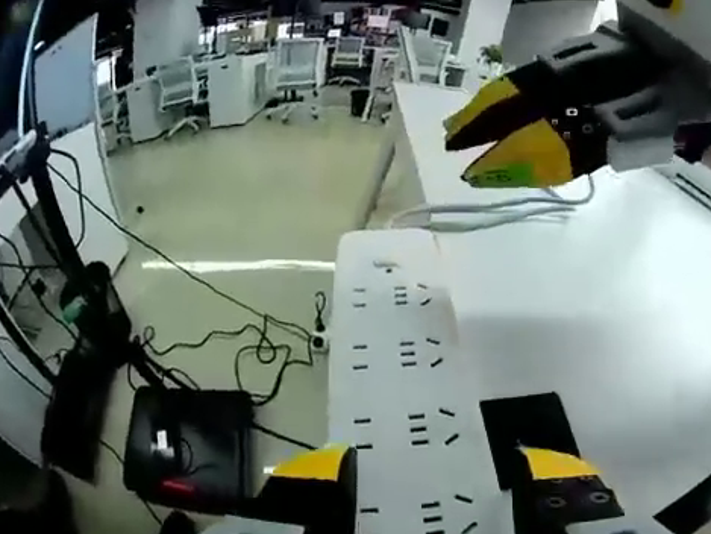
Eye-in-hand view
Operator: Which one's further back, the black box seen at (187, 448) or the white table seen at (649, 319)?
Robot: the black box
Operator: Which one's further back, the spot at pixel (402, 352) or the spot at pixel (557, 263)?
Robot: the spot at pixel (557, 263)
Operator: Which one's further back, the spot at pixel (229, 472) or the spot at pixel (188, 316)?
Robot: the spot at pixel (188, 316)
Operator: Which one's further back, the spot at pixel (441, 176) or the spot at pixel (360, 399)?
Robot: the spot at pixel (441, 176)
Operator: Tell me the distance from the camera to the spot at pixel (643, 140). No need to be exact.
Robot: 8 centimetres
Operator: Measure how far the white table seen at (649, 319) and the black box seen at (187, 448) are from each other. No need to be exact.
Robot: 104 centimetres
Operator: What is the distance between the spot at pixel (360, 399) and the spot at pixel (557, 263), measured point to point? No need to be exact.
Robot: 21 centimetres
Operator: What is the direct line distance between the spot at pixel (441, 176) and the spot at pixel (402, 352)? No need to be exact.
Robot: 26 centimetres
